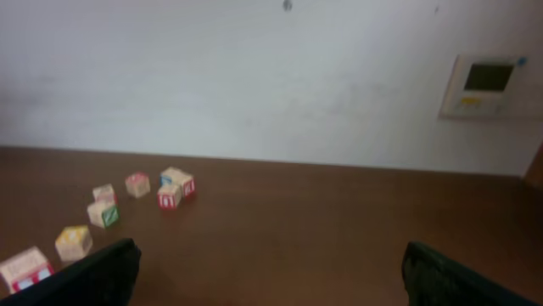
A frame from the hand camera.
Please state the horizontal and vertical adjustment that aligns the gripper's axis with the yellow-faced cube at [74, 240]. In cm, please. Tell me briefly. Shift 26.5 cm to the left and 19.2 cm down.
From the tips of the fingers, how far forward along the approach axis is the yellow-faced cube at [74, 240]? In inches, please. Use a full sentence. The approach depth from the fingertips to the yellow-faced cube at [74, 240] is about 8.4 in.
